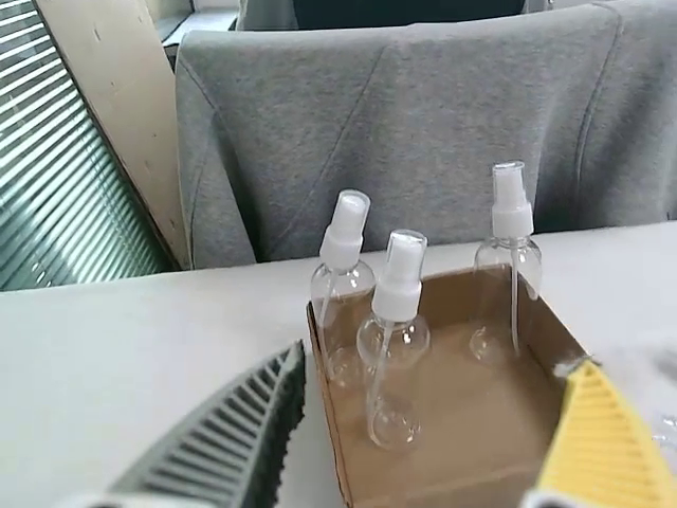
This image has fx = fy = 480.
Please tell me the depth of the spot at x=305, y=115 as seen from the camera. In cm, please. Leave out the unit.
42.9
Distance of the box at pixel x=454, y=423 from camera < 10 cm? Reply YES or NO.
NO.
Estimate the true distance between the grey padded backrest at pixel x=423, y=118 and the box at pixel x=454, y=423. In cm, please. Leave out the unit.
25.6
Which one is closer up, the grey padded backrest at pixel x=423, y=118 or the spot at x=444, y=379?
spot at x=444, y=379
From the camera's point of view, which is nearer: the spot at x=574, y=159 or the spot at x=39, y=387?
spot at x=39, y=387
Can you estimate how far the spot at x=195, y=215 is from the spot at x=316, y=152 in cm? Leave out the unit.
13.5
